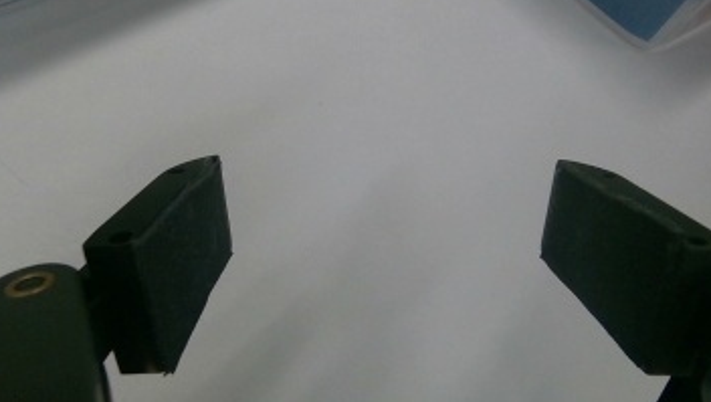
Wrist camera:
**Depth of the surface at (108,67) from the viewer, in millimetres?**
192 millimetres

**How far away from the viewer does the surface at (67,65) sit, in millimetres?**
189 millimetres

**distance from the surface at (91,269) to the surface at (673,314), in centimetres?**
9.9 centimetres

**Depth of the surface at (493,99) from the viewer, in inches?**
8.6 inches

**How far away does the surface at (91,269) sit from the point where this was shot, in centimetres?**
7.0 centimetres

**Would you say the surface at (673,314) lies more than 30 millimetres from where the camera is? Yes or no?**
Yes

